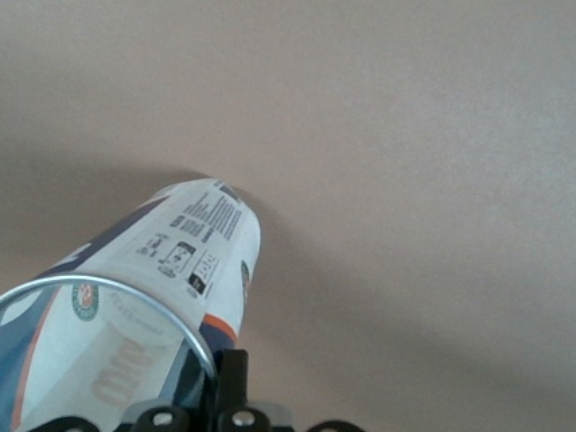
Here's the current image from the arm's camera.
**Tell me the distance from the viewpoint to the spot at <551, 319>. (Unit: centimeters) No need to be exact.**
38

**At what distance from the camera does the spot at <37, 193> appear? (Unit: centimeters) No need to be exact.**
33

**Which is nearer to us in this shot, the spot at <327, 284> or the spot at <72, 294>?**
spot at <72, 294>

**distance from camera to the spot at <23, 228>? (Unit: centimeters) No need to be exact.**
34

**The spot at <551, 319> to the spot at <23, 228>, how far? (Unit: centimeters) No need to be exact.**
37

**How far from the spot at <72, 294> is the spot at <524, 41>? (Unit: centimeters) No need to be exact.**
31

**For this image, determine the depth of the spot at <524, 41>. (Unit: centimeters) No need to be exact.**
34

